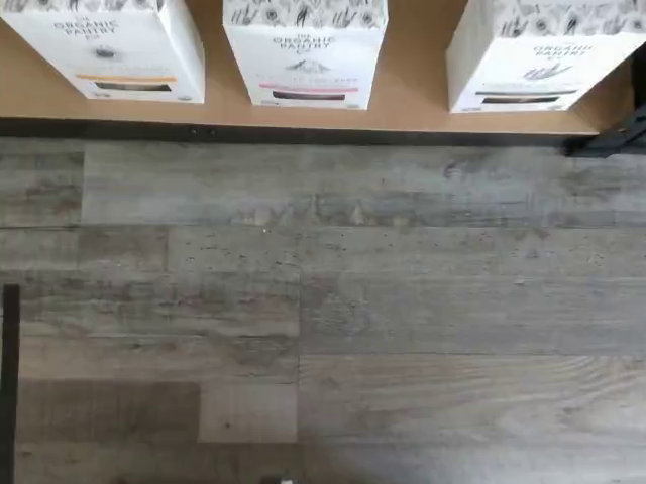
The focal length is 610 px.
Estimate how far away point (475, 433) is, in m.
0.666
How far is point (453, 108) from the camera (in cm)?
62.4
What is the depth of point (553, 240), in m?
0.694
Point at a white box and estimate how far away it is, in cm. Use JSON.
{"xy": [119, 49], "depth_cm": 51.5}
